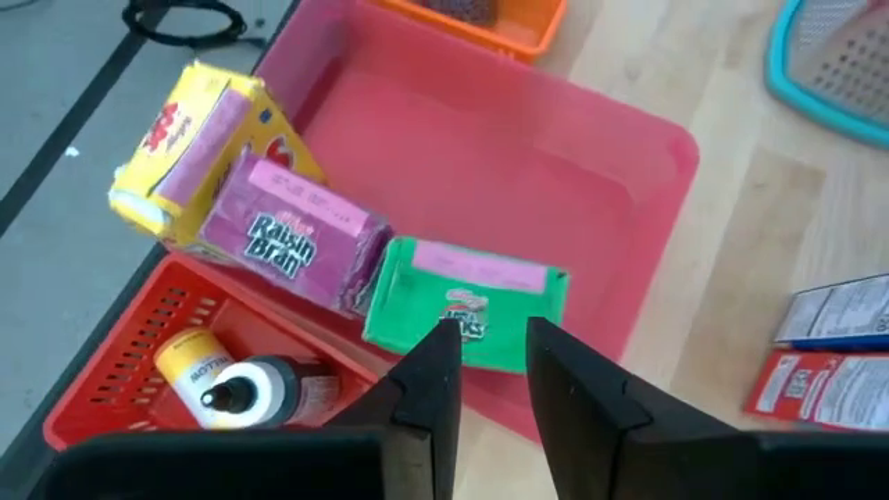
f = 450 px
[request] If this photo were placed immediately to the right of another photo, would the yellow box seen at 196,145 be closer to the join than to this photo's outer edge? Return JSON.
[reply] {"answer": "yes"}
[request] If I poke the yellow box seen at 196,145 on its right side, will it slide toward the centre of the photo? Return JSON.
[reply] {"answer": "no"}
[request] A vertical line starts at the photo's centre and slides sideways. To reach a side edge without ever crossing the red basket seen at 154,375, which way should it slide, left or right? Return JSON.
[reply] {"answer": "right"}
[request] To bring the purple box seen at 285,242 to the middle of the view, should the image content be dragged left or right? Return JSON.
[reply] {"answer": "right"}
